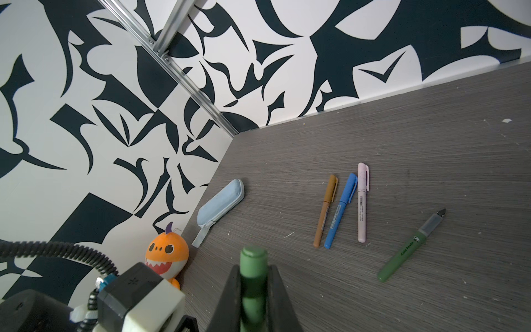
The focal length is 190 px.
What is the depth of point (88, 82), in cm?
54.2
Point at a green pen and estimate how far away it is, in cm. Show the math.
Pixel: (424, 231)
Opposite edges: (379, 280), (445, 210)
Apparent size = sqrt((445 - 379)^2 + (280 - 210)^2) = 96 px
Actual size: about 12.2 cm
Distance from the camera = focal length * actual size / apparent size = 190 * 12.2 / 96 = 24.1 cm
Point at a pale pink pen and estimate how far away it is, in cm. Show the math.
Pixel: (362, 167)
Opposite edges: (363, 163), (363, 242)
Apparent size = 242 - 163 = 79 px
Actual size: about 13.5 cm
Distance from the camera = focal length * actual size / apparent size = 190 * 13.5 / 79 = 32.5 cm
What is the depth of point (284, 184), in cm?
47.4
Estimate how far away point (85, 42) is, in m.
0.538
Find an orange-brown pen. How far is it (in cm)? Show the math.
Pixel: (332, 182)
Opposite edges: (315, 247), (335, 176)
Apparent size = sqrt((335 - 315)^2 + (247 - 176)^2) = 74 px
Actual size: about 13.6 cm
Distance from the camera = focal length * actual size / apparent size = 190 * 13.6 / 74 = 34.9 cm
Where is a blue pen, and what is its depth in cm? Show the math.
Pixel: (349, 190)
Opposite edges: (327, 248), (355, 175)
Apparent size = sqrt((355 - 327)^2 + (248 - 175)^2) = 78 px
Actual size: about 13.7 cm
Distance from the camera = focal length * actual size / apparent size = 190 * 13.7 / 78 = 33.4 cm
